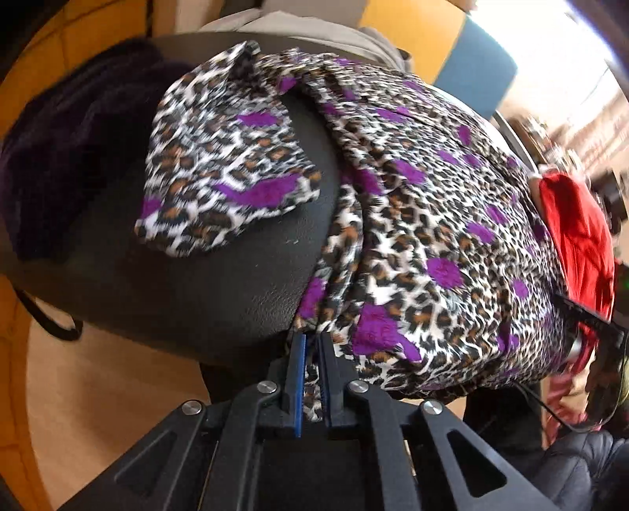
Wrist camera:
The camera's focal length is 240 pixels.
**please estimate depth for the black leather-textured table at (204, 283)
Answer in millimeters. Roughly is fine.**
126

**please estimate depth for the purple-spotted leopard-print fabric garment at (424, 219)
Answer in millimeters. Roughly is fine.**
155

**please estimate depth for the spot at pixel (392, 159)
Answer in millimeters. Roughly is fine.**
177

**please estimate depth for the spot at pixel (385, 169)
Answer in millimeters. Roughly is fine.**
173

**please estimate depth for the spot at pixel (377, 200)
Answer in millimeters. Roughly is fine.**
157

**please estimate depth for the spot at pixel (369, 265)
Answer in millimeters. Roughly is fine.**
135

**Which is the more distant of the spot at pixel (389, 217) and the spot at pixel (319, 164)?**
spot at pixel (319, 164)

